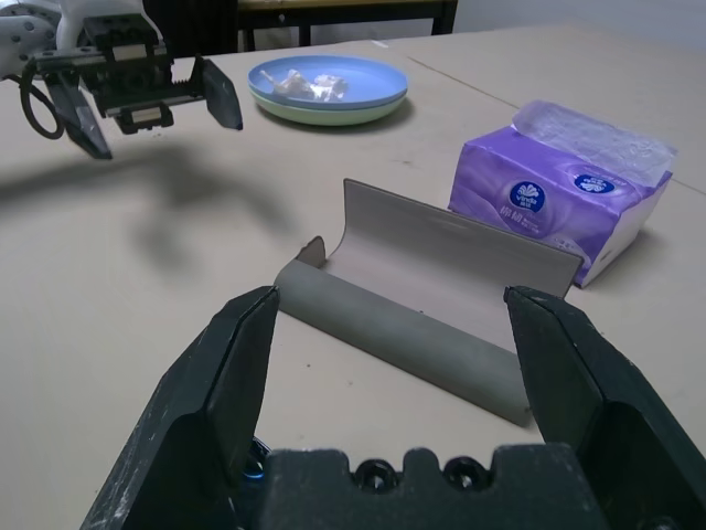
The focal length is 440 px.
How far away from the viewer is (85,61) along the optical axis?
0.273 metres

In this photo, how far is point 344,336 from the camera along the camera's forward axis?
24.5cm

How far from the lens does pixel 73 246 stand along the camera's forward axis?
11.63 inches

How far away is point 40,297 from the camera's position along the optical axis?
257 millimetres

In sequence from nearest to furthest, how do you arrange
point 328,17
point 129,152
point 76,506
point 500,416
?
point 76,506 < point 500,416 < point 129,152 < point 328,17

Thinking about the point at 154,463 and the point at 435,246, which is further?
the point at 435,246

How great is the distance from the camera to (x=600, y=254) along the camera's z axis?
280 mm

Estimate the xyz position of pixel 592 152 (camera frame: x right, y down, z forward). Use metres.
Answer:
(0.171, -0.078, 0.300)

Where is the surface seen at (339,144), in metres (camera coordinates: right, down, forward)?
(-0.008, -0.125, 0.453)

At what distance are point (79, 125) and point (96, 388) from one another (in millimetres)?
162

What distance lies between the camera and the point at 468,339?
21.6cm

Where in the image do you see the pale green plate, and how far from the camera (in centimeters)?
[330, 107], 45.0 centimeters

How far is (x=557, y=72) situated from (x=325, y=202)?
0.592 metres

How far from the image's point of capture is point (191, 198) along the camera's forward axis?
354 millimetres

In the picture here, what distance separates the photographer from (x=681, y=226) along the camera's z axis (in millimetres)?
368

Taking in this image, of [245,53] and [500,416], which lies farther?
[245,53]

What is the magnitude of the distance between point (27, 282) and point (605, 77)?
0.844 meters

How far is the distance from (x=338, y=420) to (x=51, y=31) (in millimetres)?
334
